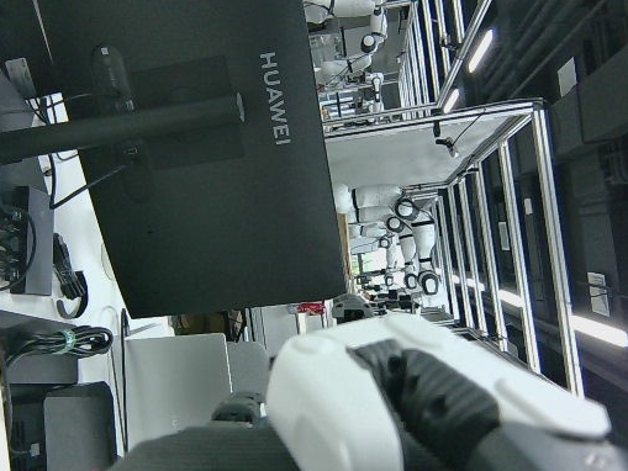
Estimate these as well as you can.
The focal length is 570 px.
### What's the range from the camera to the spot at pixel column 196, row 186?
712mm

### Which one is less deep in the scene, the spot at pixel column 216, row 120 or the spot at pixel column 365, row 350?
the spot at pixel column 365, row 350

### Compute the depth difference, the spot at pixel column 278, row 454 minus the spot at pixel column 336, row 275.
-627mm

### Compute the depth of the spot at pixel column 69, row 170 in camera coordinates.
861mm

